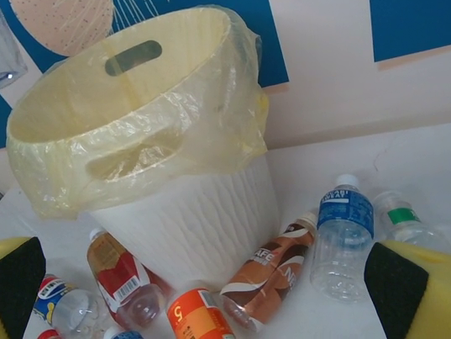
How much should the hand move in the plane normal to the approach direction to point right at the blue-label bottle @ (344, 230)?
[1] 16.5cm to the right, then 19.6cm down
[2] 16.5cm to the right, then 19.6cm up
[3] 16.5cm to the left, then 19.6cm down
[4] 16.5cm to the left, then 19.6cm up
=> 1
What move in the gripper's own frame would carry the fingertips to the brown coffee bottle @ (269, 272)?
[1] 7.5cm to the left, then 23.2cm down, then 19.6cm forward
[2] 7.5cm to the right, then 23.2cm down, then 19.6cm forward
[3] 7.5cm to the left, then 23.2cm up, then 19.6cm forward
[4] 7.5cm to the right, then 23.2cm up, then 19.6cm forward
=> 2
